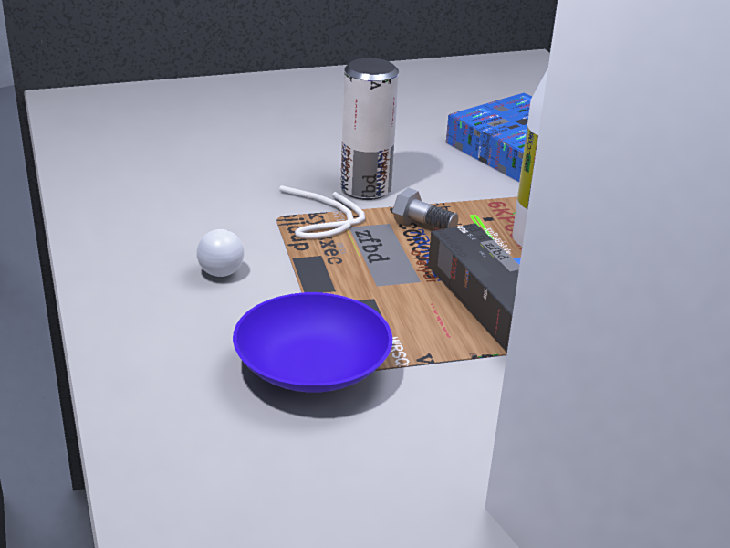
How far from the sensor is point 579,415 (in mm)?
566

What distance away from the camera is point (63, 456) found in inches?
65.37

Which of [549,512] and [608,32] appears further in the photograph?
[549,512]

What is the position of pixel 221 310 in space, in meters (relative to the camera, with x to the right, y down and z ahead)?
(-0.121, 0.031, 0.868)

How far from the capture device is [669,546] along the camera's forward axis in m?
0.524

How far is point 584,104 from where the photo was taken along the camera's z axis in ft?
1.655

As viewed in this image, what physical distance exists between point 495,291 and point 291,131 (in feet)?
1.420

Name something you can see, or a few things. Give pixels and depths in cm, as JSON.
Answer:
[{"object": "bowl", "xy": [312, 341], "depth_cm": 82.8}, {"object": "can", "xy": [369, 128], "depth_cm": 100.2}]

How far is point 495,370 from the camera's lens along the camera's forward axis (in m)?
0.814

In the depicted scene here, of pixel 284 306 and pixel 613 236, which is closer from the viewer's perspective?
pixel 613 236

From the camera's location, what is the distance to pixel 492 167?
1.122m

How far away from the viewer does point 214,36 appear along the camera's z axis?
1.293 metres

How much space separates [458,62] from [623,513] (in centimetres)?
94.2

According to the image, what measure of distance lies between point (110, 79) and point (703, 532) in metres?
0.986

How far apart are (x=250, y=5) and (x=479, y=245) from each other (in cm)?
55.1

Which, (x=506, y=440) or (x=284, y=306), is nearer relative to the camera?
(x=506, y=440)

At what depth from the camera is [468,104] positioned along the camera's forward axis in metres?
1.274

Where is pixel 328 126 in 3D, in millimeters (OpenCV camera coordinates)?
(-43, -171, 1199)
